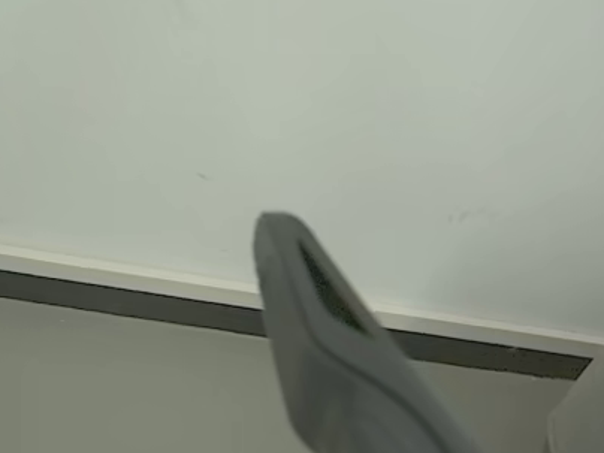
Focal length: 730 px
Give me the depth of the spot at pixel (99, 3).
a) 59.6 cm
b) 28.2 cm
a) 59.6 cm
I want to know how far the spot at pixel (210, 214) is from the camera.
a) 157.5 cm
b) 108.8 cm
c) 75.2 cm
c) 75.2 cm
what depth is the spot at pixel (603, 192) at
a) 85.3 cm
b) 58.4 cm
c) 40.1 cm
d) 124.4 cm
a) 85.3 cm
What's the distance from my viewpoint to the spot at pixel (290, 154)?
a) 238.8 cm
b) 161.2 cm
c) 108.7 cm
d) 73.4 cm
d) 73.4 cm
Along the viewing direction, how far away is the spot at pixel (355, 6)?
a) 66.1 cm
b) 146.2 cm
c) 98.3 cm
a) 66.1 cm
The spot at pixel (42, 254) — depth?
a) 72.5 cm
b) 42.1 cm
a) 72.5 cm
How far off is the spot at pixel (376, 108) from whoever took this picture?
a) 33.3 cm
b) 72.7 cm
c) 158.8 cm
b) 72.7 cm
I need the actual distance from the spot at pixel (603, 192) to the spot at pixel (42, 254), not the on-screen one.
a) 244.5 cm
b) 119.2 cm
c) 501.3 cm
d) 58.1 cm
d) 58.1 cm
